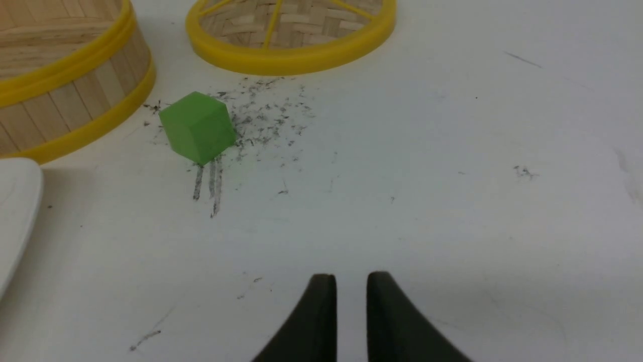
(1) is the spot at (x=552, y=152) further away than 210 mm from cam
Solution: yes
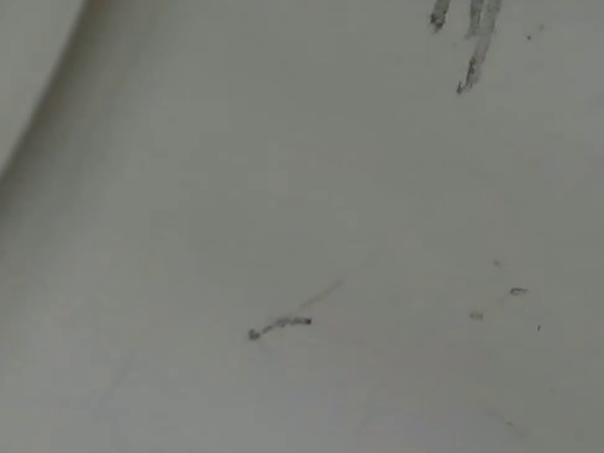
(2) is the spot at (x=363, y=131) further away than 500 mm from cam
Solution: no
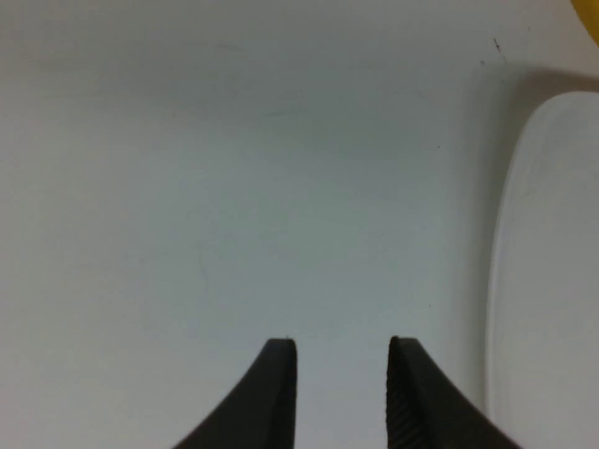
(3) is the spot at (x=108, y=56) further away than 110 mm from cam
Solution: yes
